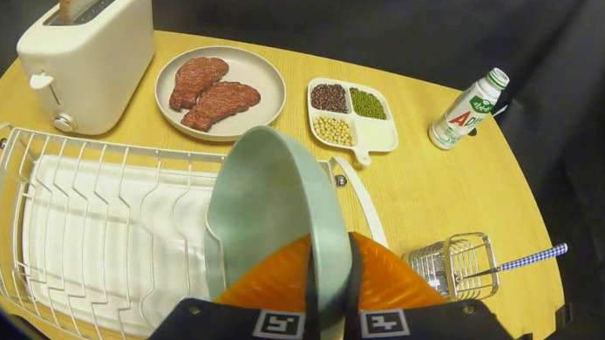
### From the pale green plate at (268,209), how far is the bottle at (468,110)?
37.1 centimetres.

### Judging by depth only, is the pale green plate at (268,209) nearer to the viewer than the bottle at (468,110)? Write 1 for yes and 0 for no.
1

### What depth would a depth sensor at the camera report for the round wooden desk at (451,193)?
42.7 centimetres.

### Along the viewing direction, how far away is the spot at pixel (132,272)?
24.8 centimetres.

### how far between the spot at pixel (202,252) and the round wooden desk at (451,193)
38.1 centimetres.

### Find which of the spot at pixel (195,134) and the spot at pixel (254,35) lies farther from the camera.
The spot at pixel (254,35).

